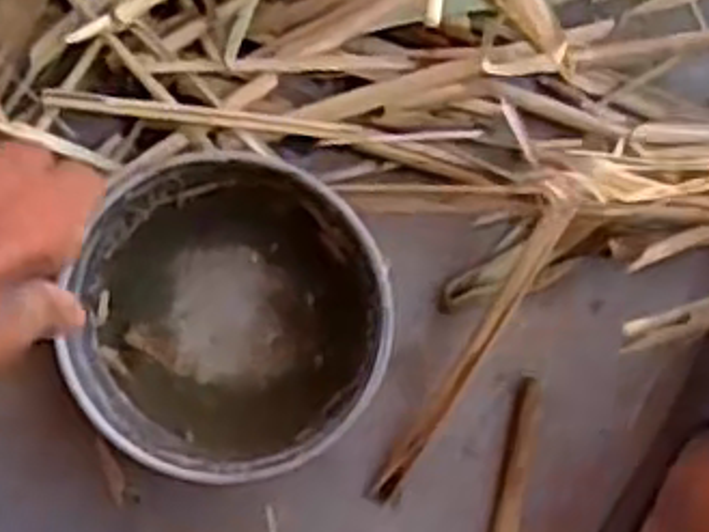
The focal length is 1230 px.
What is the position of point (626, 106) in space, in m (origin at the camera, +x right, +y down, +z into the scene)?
(0.154, -0.090, 0.691)

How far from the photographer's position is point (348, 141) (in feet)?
2.183

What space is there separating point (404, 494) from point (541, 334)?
120mm

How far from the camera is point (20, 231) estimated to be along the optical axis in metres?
0.415

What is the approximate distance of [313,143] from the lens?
684 millimetres

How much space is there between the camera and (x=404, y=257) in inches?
27.52

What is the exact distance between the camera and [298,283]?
2.186 ft

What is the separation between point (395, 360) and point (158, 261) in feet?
0.458

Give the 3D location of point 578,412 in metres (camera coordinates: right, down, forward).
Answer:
(0.135, 0.088, 0.723)

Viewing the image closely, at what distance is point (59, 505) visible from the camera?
69.0cm

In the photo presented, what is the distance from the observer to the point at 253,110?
66.3 centimetres

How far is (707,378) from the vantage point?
68.2 centimetres

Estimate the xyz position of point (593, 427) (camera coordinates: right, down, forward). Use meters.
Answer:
(0.145, 0.098, 0.728)

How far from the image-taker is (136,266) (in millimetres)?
671
